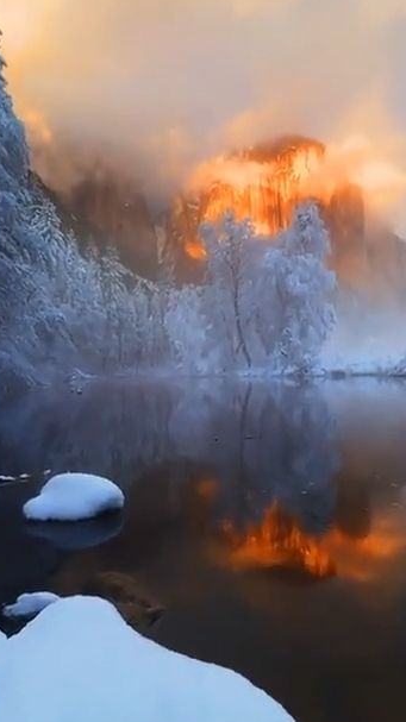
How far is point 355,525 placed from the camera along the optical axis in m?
8.55

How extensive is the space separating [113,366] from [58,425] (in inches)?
2123

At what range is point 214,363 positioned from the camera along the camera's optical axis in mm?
62819

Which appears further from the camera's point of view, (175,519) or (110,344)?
(110,344)

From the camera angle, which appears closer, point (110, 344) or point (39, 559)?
point (39, 559)

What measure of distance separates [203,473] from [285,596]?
6.73 m

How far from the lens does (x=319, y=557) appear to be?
7.32m

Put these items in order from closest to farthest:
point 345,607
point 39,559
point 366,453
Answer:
point 345,607 → point 39,559 → point 366,453

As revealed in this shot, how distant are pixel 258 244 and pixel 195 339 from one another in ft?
52.5

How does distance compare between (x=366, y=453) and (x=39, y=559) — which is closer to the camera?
(x=39, y=559)

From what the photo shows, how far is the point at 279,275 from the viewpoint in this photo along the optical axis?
52.2 m

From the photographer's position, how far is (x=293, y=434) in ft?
59.6

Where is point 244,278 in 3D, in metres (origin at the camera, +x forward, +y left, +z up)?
(56.41, -3.99, 7.53)

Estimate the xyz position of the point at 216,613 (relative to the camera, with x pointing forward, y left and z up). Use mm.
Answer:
(5843, -132, -2552)

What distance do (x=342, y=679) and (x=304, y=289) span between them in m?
48.3

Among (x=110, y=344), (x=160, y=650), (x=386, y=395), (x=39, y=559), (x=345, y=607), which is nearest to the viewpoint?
(x=160, y=650)

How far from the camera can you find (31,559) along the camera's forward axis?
7.63 meters

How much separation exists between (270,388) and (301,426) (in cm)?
2074

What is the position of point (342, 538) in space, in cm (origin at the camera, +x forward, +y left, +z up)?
(802, -194, -248)

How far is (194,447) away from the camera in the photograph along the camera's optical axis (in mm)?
16415

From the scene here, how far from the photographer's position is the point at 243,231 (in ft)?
185

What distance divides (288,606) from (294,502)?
431cm

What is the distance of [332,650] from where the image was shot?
16.1 ft
